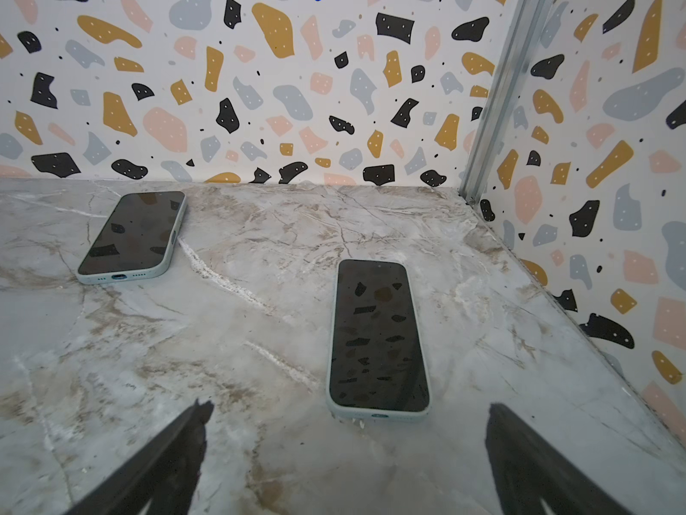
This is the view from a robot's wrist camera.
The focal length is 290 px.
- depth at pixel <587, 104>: 33 centimeters
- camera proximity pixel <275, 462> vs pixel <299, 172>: Pixel <275, 462>
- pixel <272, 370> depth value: 22 centimeters
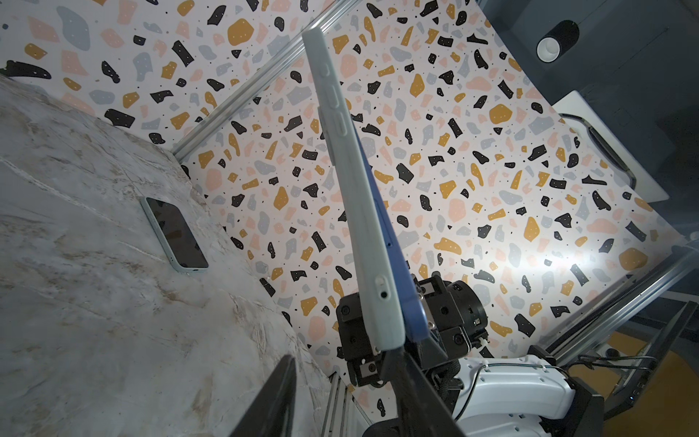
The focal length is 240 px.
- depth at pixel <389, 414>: 67 centimeters
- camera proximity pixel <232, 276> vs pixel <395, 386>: Pixel <395, 386>
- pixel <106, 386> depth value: 23 centimeters
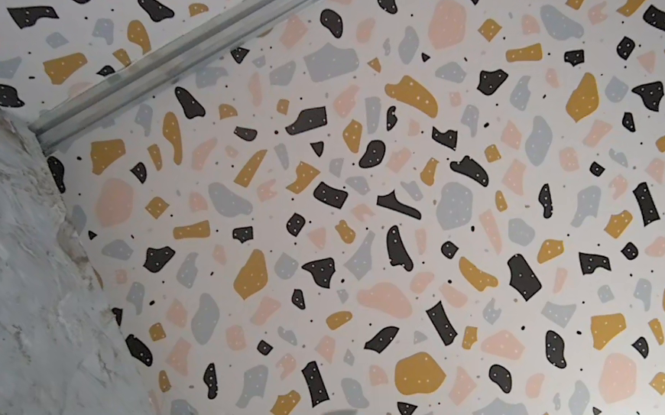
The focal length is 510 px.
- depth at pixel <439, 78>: 72 centimeters
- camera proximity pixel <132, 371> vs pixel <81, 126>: Pixel <132, 371>
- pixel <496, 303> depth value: 66 centimeters
